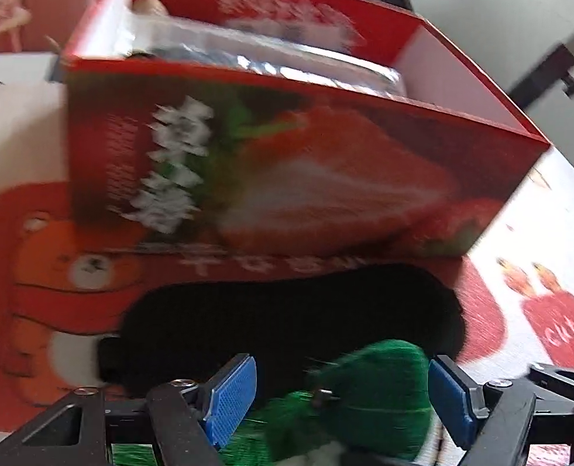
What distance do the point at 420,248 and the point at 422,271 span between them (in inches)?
0.82

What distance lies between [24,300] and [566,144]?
1274 mm

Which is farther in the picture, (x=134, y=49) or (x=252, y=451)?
(x=134, y=49)

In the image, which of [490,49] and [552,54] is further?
[490,49]

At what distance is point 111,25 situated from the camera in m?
0.261

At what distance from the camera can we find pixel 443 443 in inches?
9.01

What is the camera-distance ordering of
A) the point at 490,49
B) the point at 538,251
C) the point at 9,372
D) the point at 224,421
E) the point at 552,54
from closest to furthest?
1. the point at 224,421
2. the point at 9,372
3. the point at 538,251
4. the point at 552,54
5. the point at 490,49

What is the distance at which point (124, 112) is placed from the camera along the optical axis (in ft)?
0.636

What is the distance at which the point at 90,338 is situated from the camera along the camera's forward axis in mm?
222

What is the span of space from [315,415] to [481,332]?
0.181 meters

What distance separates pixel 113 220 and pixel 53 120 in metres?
0.170

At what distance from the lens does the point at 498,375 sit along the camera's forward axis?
0.905ft

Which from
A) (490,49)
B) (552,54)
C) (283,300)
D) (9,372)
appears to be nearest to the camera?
(9,372)

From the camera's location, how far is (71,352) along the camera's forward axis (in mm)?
213

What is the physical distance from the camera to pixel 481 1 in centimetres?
103.1

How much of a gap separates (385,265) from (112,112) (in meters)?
0.213

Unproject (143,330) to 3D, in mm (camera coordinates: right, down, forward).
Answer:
(-81, 53, 229)

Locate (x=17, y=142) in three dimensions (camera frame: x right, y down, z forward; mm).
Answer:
(-227, -77, 309)

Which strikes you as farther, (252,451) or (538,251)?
(538,251)

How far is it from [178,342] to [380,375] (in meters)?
0.116

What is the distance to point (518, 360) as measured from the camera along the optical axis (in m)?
0.290

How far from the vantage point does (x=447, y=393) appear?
110 mm

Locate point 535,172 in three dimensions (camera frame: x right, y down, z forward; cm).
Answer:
(34.2, -9.0, 53.3)
